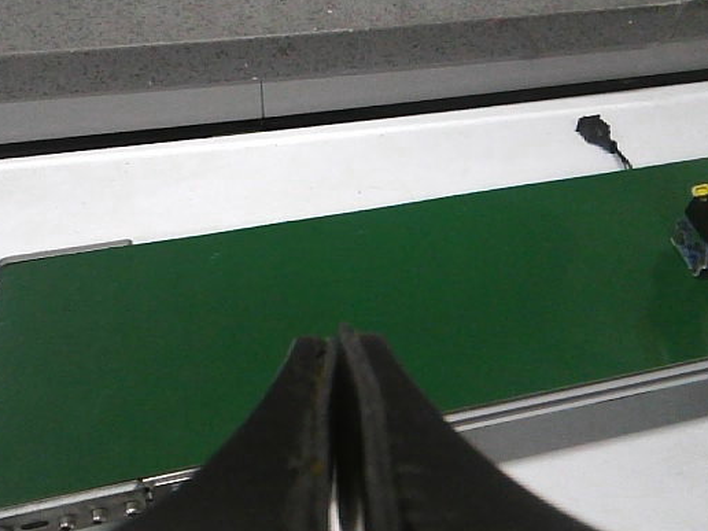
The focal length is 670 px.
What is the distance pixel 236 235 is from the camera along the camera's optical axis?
41.6 centimetres

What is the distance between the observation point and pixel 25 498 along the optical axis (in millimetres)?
304

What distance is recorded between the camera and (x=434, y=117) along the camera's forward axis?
61.6 centimetres

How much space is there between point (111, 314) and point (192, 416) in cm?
8.1

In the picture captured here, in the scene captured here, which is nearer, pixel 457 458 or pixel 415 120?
pixel 457 458

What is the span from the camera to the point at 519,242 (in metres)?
0.420

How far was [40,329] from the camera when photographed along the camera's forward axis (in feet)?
1.191

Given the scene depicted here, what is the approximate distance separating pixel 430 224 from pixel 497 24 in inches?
8.95

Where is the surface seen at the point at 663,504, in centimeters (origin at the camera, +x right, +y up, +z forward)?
(17.0, -13.1, 38.7)

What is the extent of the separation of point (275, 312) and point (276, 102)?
26.3cm

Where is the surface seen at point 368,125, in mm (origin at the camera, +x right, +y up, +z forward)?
(13, 127, 605)

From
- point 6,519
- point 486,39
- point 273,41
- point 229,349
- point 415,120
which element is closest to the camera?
point 6,519

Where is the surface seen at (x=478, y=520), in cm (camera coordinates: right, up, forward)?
(1.1, -2.4, 6.5)

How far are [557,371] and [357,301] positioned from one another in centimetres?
11.3

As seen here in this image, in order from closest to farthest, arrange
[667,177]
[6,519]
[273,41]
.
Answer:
[6,519] → [667,177] → [273,41]

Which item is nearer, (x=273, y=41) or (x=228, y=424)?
(x=228, y=424)

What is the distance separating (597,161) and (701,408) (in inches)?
9.58

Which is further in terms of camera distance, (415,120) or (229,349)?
(415,120)

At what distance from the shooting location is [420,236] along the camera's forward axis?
421 mm

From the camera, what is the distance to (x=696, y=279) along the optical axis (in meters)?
0.404

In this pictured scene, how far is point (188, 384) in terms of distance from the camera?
0.346 m

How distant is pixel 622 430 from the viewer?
40.7cm

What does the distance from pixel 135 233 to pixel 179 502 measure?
465 millimetres
